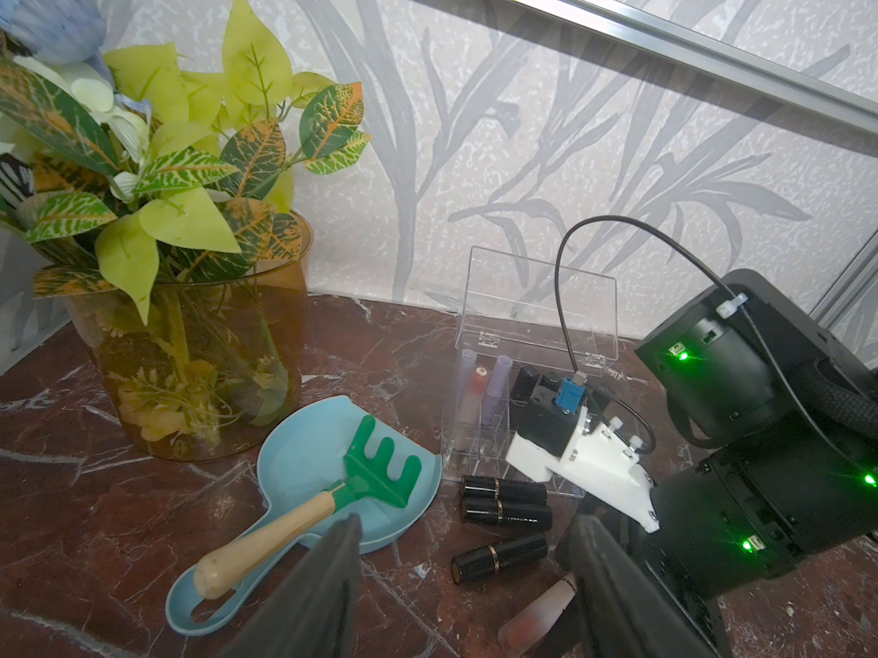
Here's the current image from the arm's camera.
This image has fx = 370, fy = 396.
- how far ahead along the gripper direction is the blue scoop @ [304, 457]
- 0.183m
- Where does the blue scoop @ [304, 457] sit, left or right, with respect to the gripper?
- left
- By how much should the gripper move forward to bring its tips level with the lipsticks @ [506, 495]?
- 0.170m
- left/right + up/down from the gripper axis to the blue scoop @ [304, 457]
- 0.142m left, 0.157m down
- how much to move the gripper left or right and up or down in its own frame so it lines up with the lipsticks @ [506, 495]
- 0.039m right, 0.187m down
